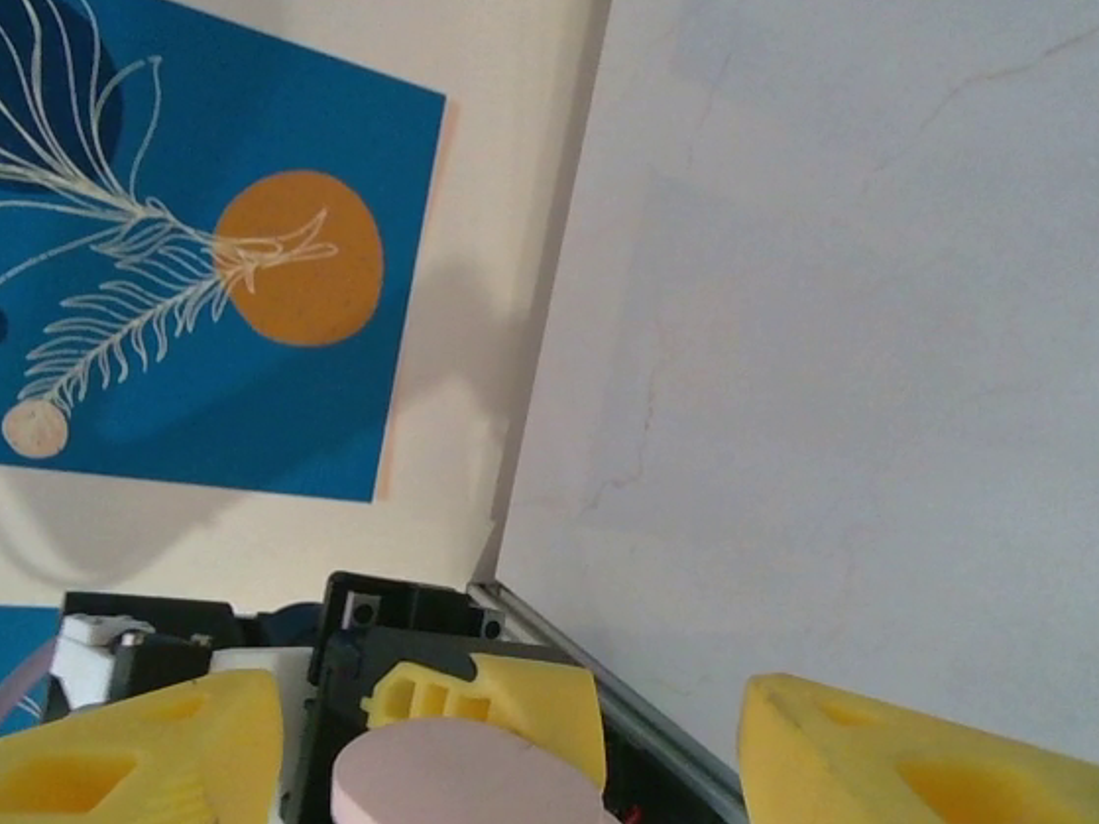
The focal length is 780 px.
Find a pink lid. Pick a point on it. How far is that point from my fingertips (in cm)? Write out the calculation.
Where the fingertips would meet: pixel (510, 707), depth ≈ 9.4 cm
Pink lid: pixel (462, 811), depth ≈ 13.6 cm
Ahead = object depth − fingertip depth = 13.6 − 9.4 = 4.2 cm
Right of the fingertips ≈ -0.8 cm
Down from the fingertips ≈ 3.4 cm
Distance = √(ahead² + right² + down²) = √(4.2² + (-0.8)² + 3.4²) = 5.5 cm
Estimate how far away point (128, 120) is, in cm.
65.2
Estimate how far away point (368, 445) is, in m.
0.782
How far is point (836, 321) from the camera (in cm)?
45.6
